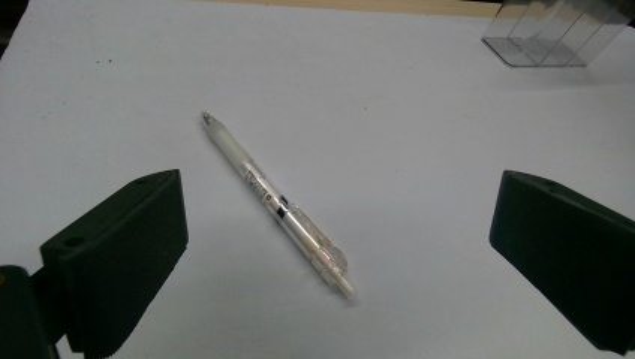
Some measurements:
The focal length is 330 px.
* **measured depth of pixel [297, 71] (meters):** 0.279
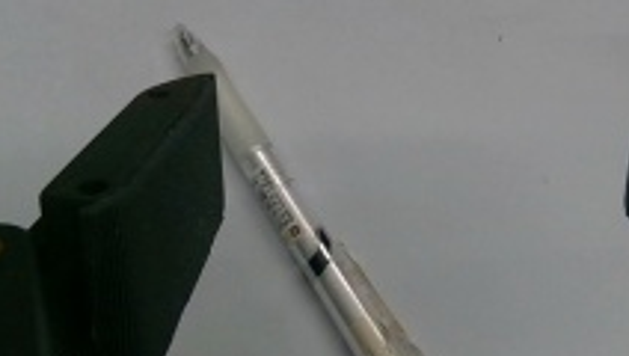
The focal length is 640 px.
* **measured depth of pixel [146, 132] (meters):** 0.088
